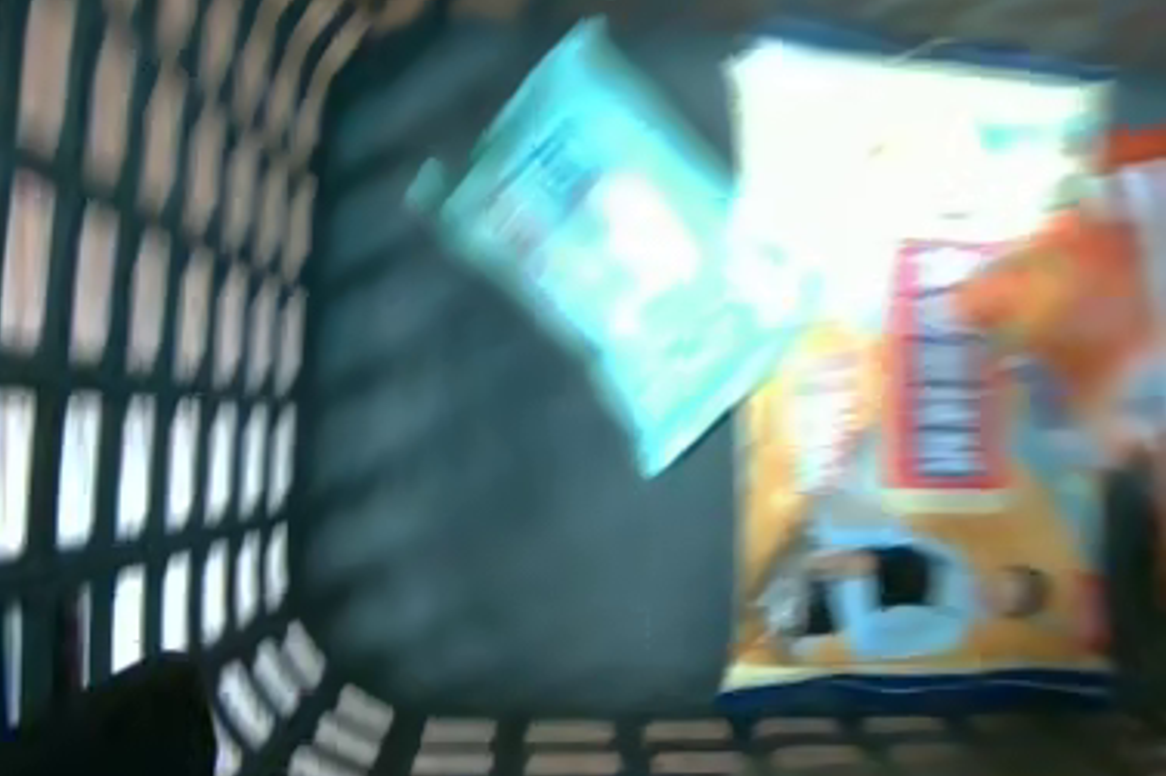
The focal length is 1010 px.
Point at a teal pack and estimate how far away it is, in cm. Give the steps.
Position in the image: (583, 208)
Edges: (504, 108), (747, 392)
Apparent size = √((747 - 504)² + (392 - 108)²) = 374 px
True size ≈ 11.9 cm
Distance = focal length × true size / apparent size = 1010 × 11.9 / 374 = 32.1 cm
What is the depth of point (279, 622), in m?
0.289
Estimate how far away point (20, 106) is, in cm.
16.5
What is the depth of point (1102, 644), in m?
0.343
